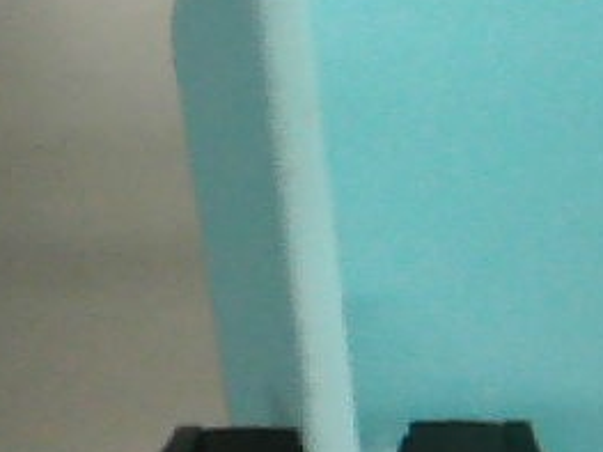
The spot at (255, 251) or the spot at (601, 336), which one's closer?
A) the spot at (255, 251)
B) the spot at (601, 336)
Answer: A) the spot at (255, 251)
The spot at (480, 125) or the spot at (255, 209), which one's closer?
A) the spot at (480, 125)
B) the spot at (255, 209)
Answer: B) the spot at (255, 209)
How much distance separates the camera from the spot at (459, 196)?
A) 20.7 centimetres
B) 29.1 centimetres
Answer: A) 20.7 centimetres
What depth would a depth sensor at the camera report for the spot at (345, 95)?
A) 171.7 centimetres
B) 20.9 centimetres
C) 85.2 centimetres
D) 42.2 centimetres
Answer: B) 20.9 centimetres
